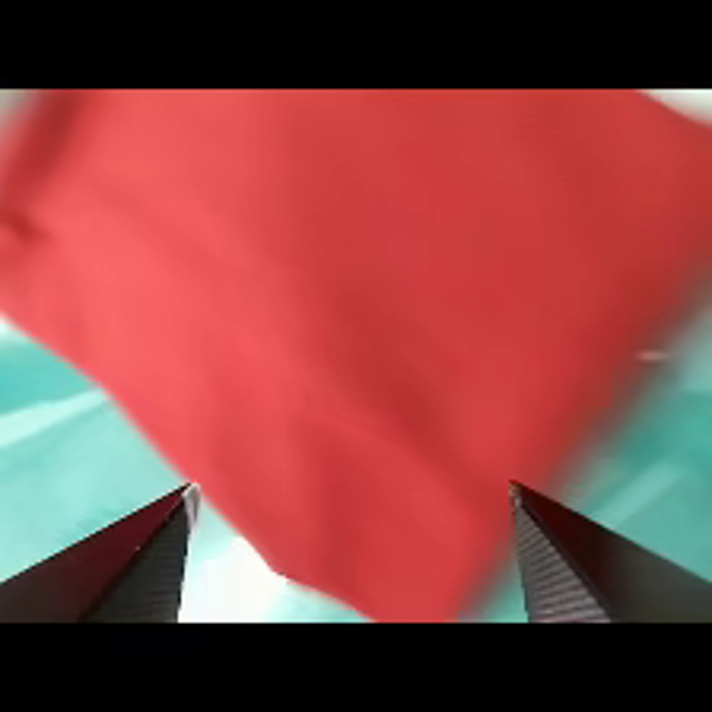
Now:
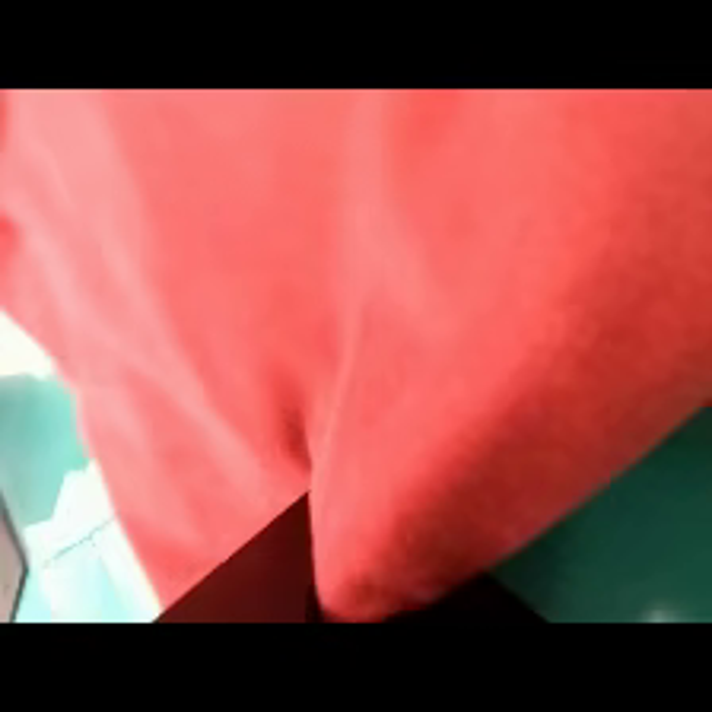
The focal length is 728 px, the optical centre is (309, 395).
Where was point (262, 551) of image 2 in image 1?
on the gripper
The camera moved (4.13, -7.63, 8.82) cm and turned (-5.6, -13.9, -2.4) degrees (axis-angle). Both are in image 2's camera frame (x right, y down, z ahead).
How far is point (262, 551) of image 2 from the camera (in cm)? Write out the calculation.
Match in image 1: it moves with the camera, so can't triangulate
Depth by eye ≈ 12.7 cm
